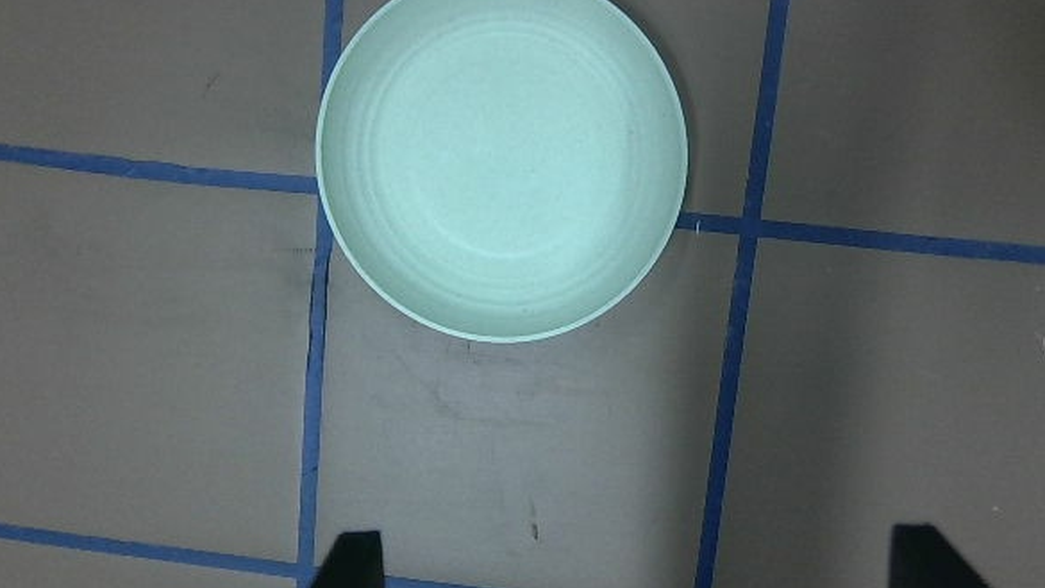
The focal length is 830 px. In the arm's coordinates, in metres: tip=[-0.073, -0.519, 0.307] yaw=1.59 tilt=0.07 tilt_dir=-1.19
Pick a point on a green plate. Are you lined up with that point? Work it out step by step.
Green plate: pixel (504, 152)
Spot straight below the gripper: (626, 288)
Gap right in the image ≈ -0.067 m
Gap up in the image ≈ 0.073 m
Image right, in the arm's axes = (cos(yaw), sin(yaw)) = (cos(1.59), sin(1.59)) = (-0.019, 1.000)
Image up, in the arm's axes = (-sin(yaw), cos(yaw)) = (-1.000, -0.019)
Move = gap right · image right + gap up · image up = -0.067 · (-0.019, 1.000) + 0.073 · (-1.000, -0.019) = (-0.072, -0.068) m
Target = tip + move = (-0.073, -0.519) + (-0.072, -0.068) = (-0.145, -0.587) m
Distance to move = √((-0.072)² + (-0.068)²) = 0.099 m
Lined up (within 0.02 m)? 0.099 ≥ 0.02, so no
